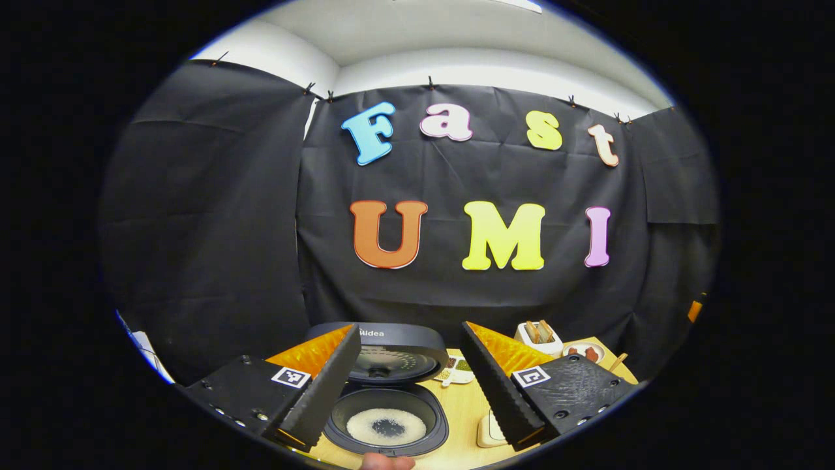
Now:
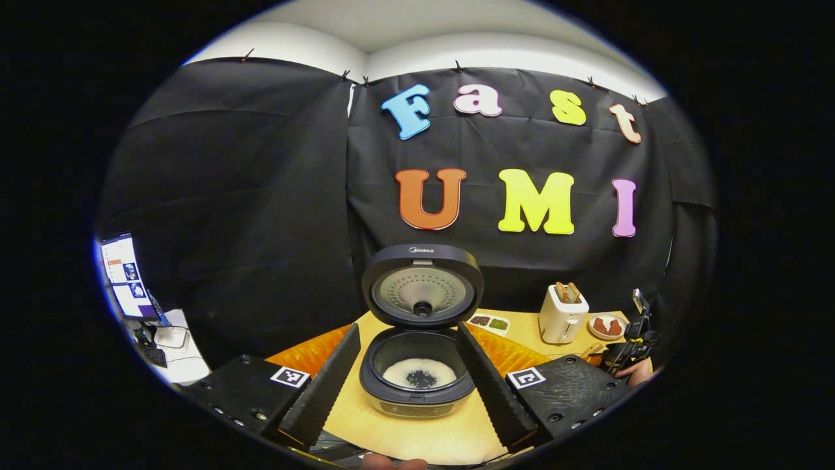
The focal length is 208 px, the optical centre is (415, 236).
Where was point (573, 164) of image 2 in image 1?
[544, 193]
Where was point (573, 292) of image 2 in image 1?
[545, 330]
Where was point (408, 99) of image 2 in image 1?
[371, 119]
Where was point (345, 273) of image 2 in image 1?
[297, 310]
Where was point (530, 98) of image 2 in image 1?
[504, 120]
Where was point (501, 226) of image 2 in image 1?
[465, 264]
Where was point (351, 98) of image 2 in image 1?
[311, 114]
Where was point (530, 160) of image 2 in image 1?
[498, 191]
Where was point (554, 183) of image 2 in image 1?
[524, 216]
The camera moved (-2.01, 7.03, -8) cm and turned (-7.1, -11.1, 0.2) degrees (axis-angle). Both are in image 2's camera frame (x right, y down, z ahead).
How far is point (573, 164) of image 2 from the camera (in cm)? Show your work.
Same point in image 1: (544, 193)
Lens distortion: too large to triangulate
Estimated depth ≈ 64.6 cm
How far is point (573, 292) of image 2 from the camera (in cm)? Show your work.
Same point in image 1: (545, 330)
Lens distortion: too large to triangulate
Estimated depth ≈ 49.5 cm
